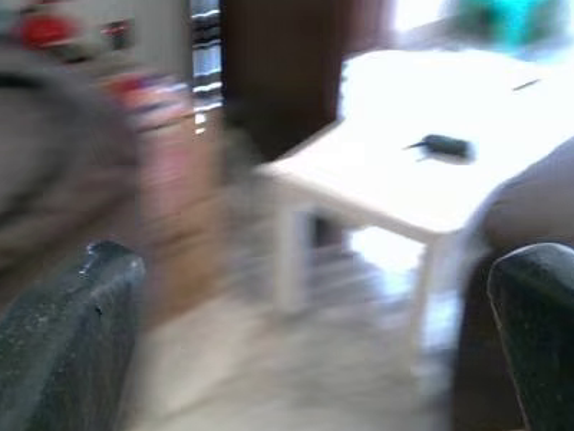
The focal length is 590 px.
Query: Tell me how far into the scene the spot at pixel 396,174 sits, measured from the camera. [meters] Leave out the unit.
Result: 1.01
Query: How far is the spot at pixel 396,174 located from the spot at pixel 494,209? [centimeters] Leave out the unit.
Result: 45
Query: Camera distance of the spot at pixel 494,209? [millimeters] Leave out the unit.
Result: 565
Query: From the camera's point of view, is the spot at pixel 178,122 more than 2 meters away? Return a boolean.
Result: false
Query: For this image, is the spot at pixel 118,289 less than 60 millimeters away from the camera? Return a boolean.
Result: false
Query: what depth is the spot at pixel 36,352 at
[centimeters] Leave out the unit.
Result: 6
